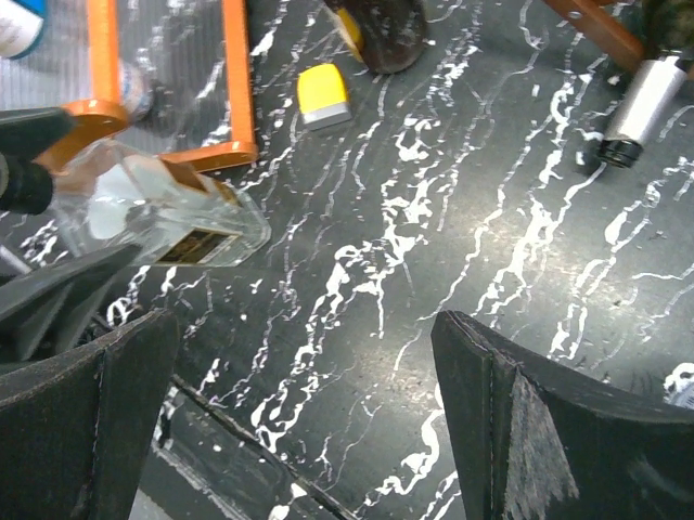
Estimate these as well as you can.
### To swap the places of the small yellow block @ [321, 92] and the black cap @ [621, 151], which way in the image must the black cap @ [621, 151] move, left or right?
Left

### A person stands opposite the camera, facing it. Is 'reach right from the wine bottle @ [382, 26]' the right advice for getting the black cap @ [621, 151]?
No

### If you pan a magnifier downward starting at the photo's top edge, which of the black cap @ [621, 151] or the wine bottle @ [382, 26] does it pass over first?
The wine bottle

